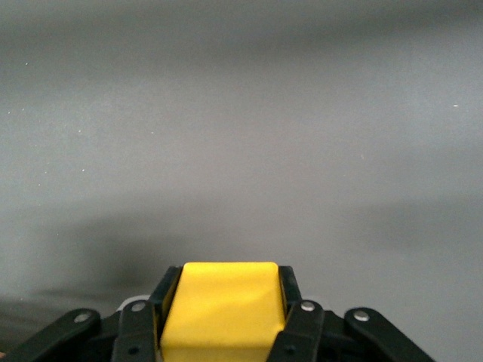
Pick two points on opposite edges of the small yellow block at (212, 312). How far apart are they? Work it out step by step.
Actual span ≈ 4.7 cm
Edge pixels: (169, 312), (283, 312)
Span in the image = 283 - 169 = 114 px
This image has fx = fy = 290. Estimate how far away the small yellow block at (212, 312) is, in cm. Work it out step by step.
Distance = focal length · actual span / span in the image = 290 · 4.7 / 114 = 12.0 cm
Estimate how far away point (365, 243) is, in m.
0.412
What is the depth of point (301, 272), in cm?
42.7
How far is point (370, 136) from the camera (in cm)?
38.3
